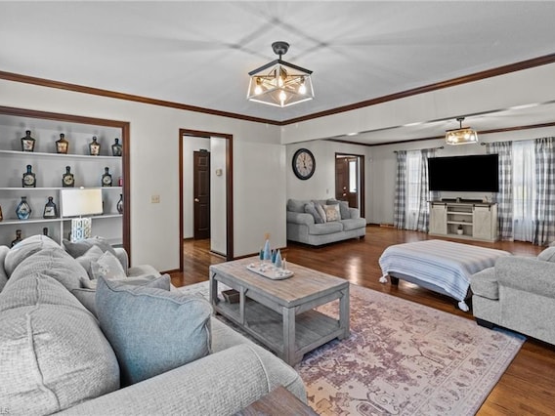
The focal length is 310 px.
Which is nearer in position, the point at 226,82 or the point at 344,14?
the point at 344,14

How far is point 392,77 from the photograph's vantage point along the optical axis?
11.6 feet

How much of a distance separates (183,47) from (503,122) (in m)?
6.20

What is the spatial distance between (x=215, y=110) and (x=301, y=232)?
2.94 metres

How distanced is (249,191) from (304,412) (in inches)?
190

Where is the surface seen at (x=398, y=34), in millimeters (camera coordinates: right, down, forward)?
(989, -1422, 2545)

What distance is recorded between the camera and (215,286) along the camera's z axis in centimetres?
312

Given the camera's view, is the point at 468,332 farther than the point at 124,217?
No

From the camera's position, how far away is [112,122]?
4.03 m

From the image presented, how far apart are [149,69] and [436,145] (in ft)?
23.3

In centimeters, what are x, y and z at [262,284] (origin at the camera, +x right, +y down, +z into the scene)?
(-12, 63, 255)

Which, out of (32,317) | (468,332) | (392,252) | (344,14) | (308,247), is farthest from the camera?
(308,247)

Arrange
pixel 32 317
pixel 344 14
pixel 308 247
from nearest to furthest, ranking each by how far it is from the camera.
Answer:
pixel 32 317 < pixel 344 14 < pixel 308 247

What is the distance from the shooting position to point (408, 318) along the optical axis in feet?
9.86

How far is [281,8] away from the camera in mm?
2150

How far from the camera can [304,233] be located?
6360mm

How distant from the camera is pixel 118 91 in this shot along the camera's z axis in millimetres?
3974

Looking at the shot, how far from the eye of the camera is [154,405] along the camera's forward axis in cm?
80

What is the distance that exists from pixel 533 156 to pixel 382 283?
5.03 m

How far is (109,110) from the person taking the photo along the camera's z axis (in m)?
4.00

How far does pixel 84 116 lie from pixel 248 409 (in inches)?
161

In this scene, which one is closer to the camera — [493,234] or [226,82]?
[226,82]

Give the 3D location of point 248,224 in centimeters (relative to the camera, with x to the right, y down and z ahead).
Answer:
(-52, 29, 555)
